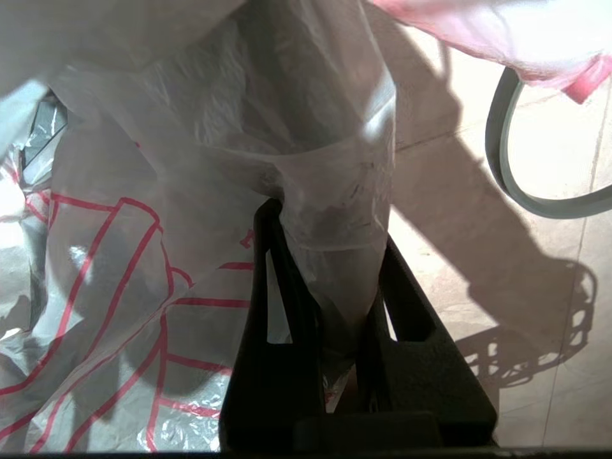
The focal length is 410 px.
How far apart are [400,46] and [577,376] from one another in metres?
0.686

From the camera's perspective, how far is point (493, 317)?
0.575 meters

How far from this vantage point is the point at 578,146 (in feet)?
1.404

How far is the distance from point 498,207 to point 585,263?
0.630ft

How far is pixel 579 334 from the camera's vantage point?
0.645m

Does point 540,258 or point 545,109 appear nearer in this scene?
point 545,109

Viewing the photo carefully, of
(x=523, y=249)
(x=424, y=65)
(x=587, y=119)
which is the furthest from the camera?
(x=523, y=249)

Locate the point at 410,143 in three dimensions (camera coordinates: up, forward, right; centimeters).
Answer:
(7.9, 38.6, 9.8)

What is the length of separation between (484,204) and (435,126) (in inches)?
4.79

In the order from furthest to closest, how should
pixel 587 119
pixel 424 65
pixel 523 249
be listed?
pixel 523 249 → pixel 587 119 → pixel 424 65

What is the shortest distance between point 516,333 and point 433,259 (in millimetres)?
235

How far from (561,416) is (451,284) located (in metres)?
0.520

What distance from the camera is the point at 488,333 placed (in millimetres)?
596

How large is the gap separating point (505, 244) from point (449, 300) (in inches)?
3.91

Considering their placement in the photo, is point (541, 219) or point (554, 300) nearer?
point (541, 219)

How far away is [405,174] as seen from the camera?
1.332 ft

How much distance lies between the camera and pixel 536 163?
0.430m

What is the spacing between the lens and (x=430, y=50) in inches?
13.31

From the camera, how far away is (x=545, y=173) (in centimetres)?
44.0

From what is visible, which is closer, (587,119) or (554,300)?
(587,119)

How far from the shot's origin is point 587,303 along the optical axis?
601 mm

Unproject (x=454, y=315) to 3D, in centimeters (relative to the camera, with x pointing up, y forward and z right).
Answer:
(-11.6, 55.6, 20.0)

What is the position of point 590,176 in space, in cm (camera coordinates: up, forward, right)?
(5.7, 45.6, 31.1)
